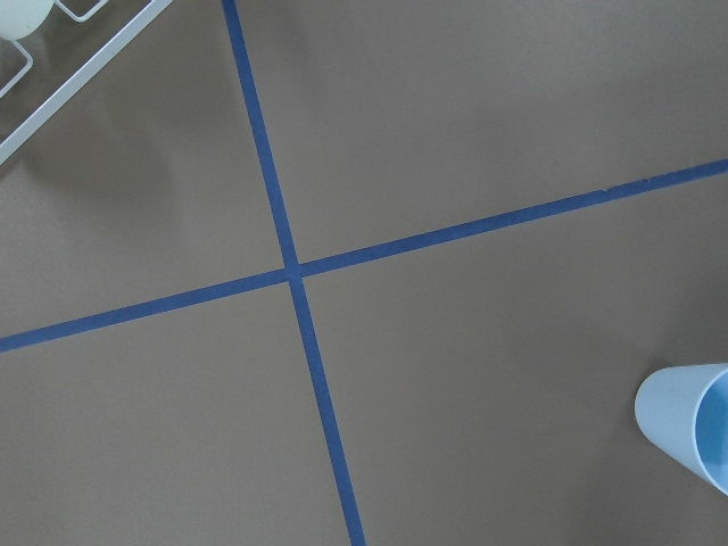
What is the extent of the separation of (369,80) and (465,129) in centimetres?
8.0

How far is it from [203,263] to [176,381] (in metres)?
0.085

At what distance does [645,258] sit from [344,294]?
21.9 cm

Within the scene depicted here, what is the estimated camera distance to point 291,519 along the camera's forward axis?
366mm

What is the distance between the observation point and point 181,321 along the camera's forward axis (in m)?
0.376

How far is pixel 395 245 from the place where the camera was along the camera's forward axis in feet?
1.251

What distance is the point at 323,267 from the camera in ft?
1.245

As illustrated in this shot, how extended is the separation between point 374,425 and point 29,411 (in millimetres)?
243

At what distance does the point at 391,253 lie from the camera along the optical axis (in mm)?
381

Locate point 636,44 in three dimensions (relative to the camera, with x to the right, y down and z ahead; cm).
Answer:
(20.4, -17.4, 39.6)

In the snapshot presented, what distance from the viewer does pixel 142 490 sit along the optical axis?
367 millimetres

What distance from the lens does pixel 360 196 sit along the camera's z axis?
0.384m

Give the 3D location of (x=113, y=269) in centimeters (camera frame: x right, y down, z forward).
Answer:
(-18.0, -0.5, 37.8)

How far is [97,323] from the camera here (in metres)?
0.375

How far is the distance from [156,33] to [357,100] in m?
0.158

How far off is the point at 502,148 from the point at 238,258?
20.8 cm

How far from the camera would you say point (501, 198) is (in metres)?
0.385

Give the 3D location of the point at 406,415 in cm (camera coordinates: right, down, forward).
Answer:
(3.0, 9.8, 37.2)
